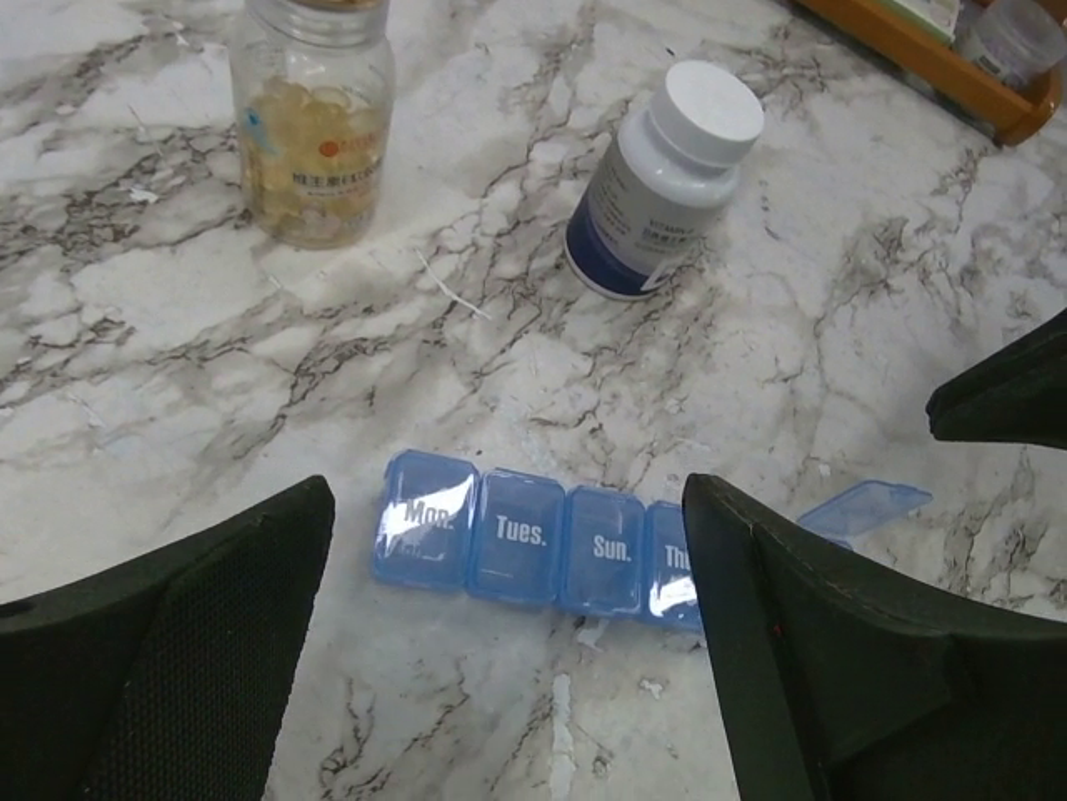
I'm curious how long the bottle located at [664, 176] is. -> 3.7 in
I'm wondering whether the bottle located at [664, 176] is less wide than 1.2 in. (yes/no) -> No
what depth is the white cap at -> 8.5 in
Measure the bottle located at [664, 176] to the white cap located at [706, 112], straight line. -> 0.9 in
will need to grip the white cap, how wide is it -> 1.4 in
Tell me the distance from the camera to the bottle located at [664, 176]. -> 9.0 in
